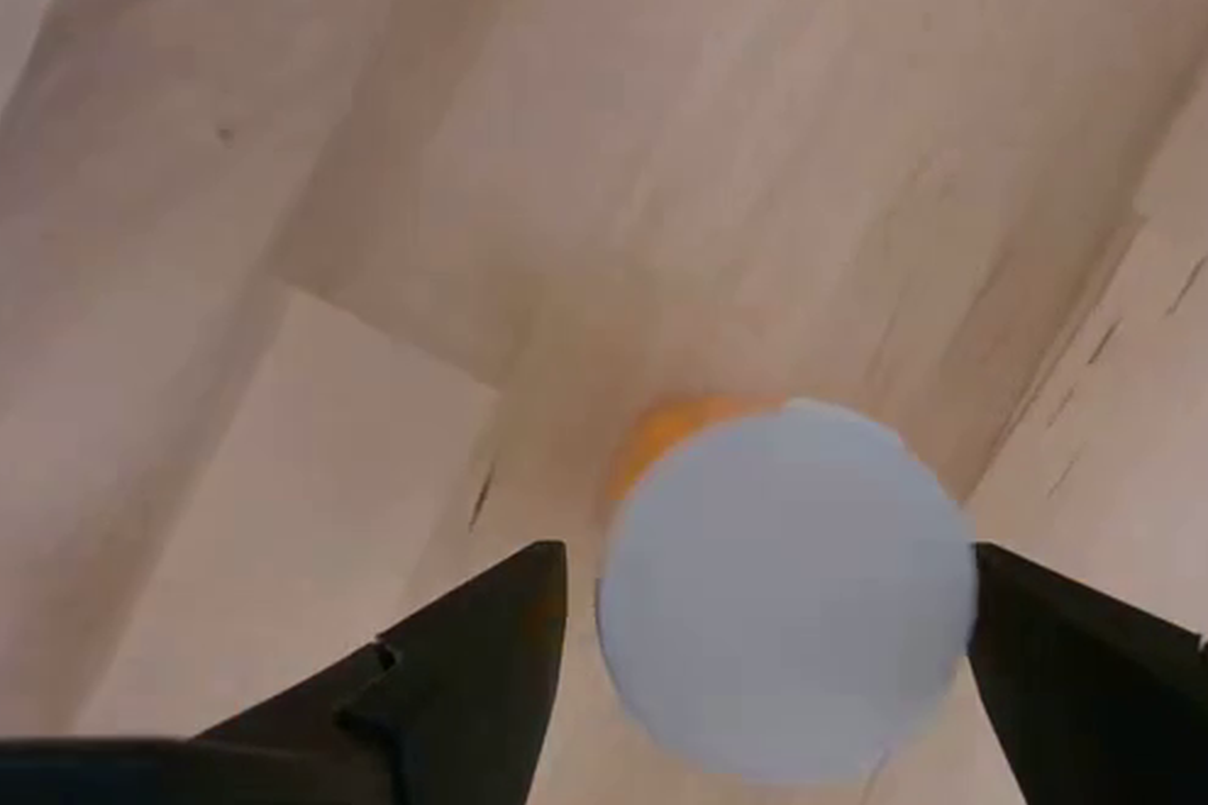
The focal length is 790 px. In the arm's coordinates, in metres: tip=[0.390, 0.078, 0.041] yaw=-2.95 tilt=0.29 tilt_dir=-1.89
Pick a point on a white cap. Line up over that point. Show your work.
White cap: at (787, 586)
Where the gripper would land: (774, 568)
Error right in the image ≈ -0.005 m
Error up in the image ≈ 0.005 m, after correcting for the viewing angle (in raw pixels, the point is below the landing spot)
Image right, in the arm's axes = (cos(yaw), sin(yaw)) = (cos(-2.95), sin(-2.95)) = (-0.982, -0.190)
Image up, in the arm's axes = (-sin(yaw), cos(yaw)) = (0.190, -0.982)
Move = error right × image right + error up × image up = -0.005 × (-0.982, -0.190) + 0.005 × (0.190, -0.982) = (0.006, -0.004) m
Target = tip + move = (0.390, 0.078) + (0.006, -0.004) = (0.396, 0.074) m
Distance to move = √(0.006² + (-0.004)²) = 0.007 m
Lined up before the move (within 0.02 m)? 0.007 < 0.02, so yes
